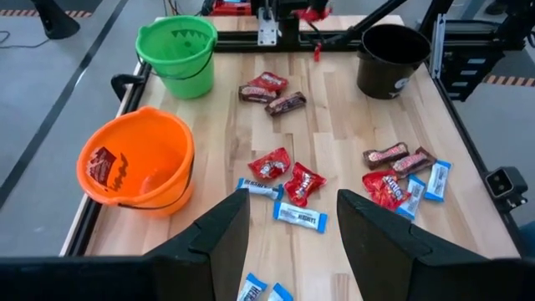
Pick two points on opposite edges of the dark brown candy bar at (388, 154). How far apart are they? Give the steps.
Real size: about 8.9 cm
Edge pixels: (364, 161), (407, 150)
Size in the image = sqrt((407 - 364)^2 + (161 - 150)^2) = 44 px
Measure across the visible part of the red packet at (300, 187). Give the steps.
Real size: about 6.6 cm
Edge pixels: (292, 202), (310, 172)
Size in the image = sqrt((310 - 292)^2 + (202 - 172)^2) = 35 px
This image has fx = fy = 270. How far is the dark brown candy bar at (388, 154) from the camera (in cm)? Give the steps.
Depth = focal length * real size / size in the image = 270 * 8.9 / 44 = 54.6 cm
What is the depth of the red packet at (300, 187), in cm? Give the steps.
Depth = focal length * real size / size in the image = 270 * 6.6 / 35 = 50.9 cm
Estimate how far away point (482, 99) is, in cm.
183.3
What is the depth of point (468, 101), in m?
1.822
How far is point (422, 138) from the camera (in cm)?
58.0
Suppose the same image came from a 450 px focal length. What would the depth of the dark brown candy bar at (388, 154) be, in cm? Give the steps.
Depth = focal length * real size / size in the image = 450 * 8.9 / 44 = 91.0 cm
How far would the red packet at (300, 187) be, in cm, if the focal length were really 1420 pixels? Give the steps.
Depth = focal length * real size / size in the image = 1420 * 6.6 / 35 = 267.8 cm
